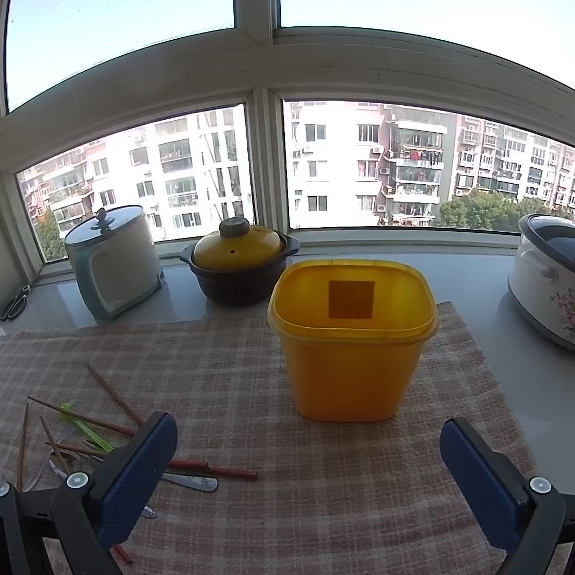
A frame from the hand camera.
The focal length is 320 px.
Prompt: distance from the pink-and-cream checked woven cloth near (355, 532) to the yellow plastic tub near (341, 379)?
A. 52.3 cm
B. 14.4 cm
C. 27.4 cm
D. 99.6 cm
Response: B. 14.4 cm

Prompt: What's the end-to-end length of the yellow plastic tub?
A. 16.8 cm
B. 31.2 cm
Response: A. 16.8 cm

Prompt: what depth is the pink-and-cream checked woven cloth at
A. 23.7 cm
B. 34.5 cm
Response: A. 23.7 cm

Prompt: Determine whether the yellow plastic tub is narrower than 8 cm.
A. Yes
B. No
Response: B. No

